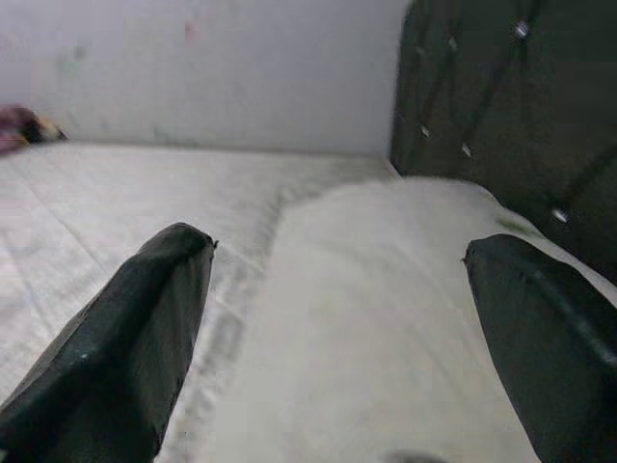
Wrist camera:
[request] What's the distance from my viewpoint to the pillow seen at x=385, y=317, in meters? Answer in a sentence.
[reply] I'd estimate 0.261 meters.
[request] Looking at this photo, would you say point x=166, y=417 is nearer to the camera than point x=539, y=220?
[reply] yep
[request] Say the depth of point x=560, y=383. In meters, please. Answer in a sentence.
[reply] It's about 0.068 meters away.
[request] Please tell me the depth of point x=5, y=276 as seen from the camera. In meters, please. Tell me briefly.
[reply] Somewhere near 0.571 meters.
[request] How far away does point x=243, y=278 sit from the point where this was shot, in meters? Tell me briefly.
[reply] 0.590 meters from the camera.
